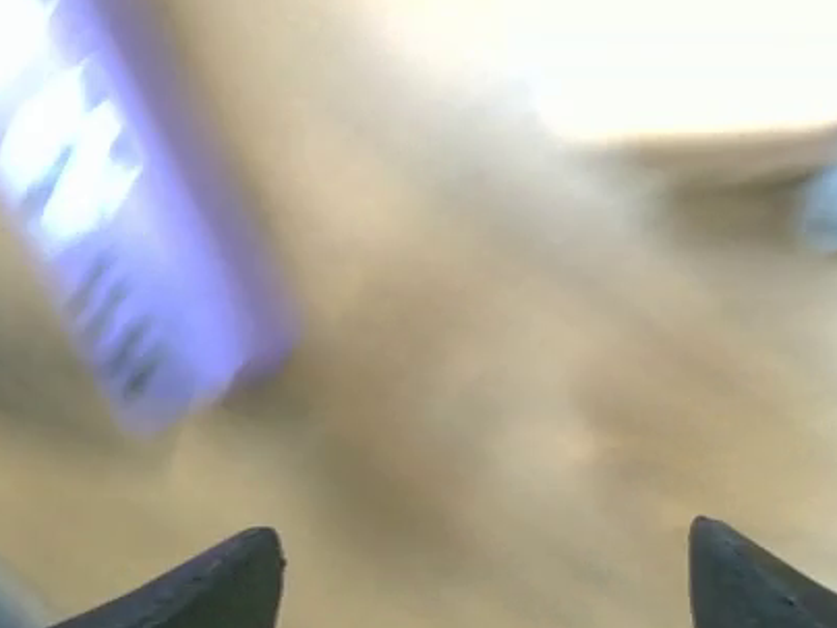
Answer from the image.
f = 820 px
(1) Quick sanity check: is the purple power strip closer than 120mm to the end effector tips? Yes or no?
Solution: no
